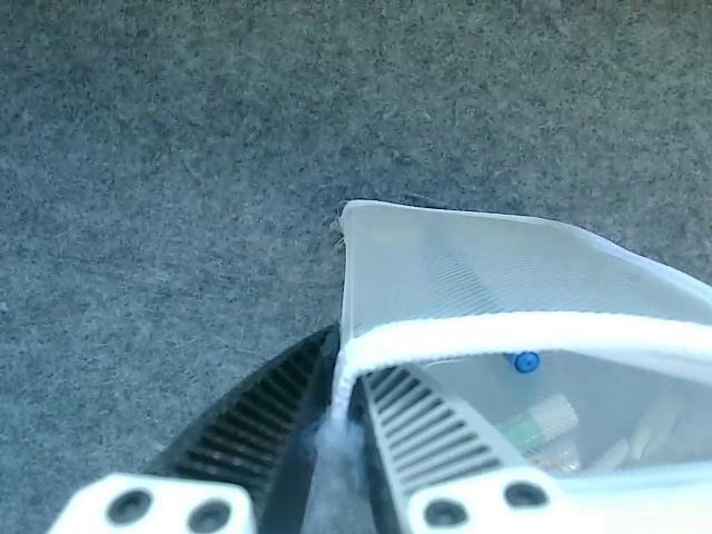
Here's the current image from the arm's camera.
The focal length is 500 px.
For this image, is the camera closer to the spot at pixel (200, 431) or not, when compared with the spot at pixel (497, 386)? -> Yes
